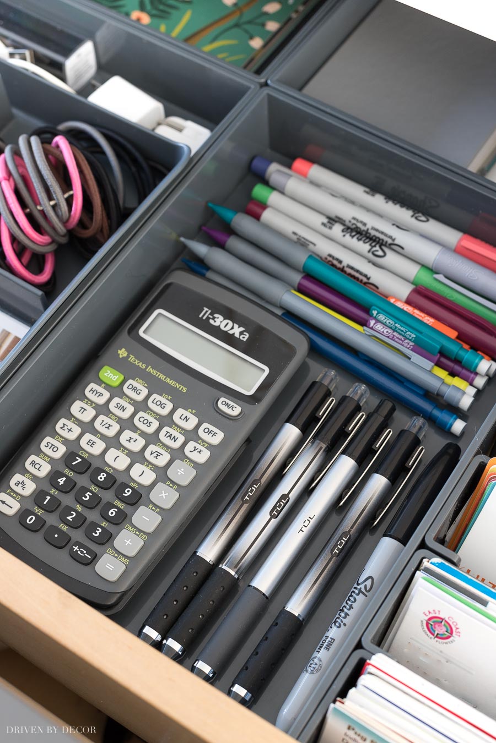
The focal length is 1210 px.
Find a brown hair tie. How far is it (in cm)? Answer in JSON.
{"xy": [90, 189], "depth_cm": 55.1}
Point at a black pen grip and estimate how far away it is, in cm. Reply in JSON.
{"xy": [269, 653], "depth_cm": 48.1}
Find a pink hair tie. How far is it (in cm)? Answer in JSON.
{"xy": [74, 180], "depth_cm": 54.2}
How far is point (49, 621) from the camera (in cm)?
42.3
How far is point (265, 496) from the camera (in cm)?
51.9
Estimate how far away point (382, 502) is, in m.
0.515
